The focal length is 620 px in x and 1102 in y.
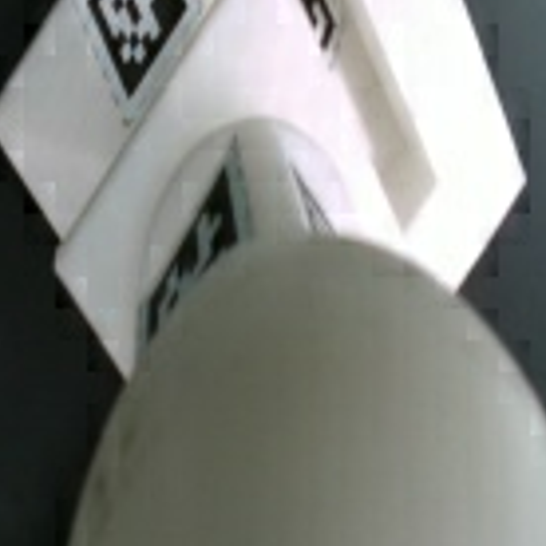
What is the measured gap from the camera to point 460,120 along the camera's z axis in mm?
176

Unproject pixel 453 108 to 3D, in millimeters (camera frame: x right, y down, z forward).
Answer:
(49, -25, 175)

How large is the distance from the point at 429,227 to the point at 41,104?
10.9cm

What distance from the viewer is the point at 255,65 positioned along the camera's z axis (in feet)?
0.405

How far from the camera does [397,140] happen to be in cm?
18.3

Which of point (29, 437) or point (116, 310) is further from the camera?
point (29, 437)

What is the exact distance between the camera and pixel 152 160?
123mm

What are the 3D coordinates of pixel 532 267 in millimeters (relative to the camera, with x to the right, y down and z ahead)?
(91, -1, 231)

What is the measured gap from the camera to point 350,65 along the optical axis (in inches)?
7.19

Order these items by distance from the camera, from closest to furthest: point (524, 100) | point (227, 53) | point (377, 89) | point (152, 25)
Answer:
1. point (227, 53)
2. point (152, 25)
3. point (377, 89)
4. point (524, 100)

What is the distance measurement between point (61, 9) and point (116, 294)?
0.058m

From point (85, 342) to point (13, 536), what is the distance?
4.6cm

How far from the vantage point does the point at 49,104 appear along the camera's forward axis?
0.531 ft

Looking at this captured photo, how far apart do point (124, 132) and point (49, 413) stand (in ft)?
0.226

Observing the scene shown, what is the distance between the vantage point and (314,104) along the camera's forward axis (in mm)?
128

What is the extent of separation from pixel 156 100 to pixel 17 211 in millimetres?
79

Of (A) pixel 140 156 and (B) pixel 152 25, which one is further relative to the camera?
(B) pixel 152 25

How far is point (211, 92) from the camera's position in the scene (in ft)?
0.403

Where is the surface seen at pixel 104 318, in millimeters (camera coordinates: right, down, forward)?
(-35, 5, 129)

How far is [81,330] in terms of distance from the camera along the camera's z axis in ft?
0.635

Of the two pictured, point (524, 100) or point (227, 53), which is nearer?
point (227, 53)

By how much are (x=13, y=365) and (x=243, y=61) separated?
0.357 ft

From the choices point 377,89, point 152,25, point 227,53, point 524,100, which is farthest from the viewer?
point 524,100
